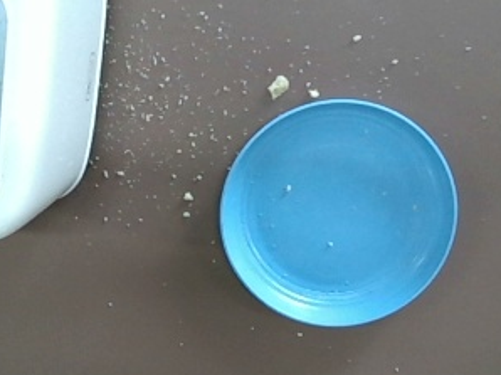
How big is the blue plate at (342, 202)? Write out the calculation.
Actual size ≈ 19.6 cm
Opposite edges: (221, 212), (456, 212)
Size in the image = 456 - 221 = 235 px
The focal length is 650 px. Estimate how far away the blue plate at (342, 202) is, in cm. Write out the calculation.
Distance from the camera = focal length × actual size / size in the image = 650 × 19.6 / 235 = 54.2 cm
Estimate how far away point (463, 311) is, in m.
0.586
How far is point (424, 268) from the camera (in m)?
0.556
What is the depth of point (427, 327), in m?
0.591
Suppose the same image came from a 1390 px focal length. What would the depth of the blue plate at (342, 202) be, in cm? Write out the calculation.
Distance from the camera = focal length × actual size / size in the image = 1390 × 19.6 / 235 = 115.9 cm
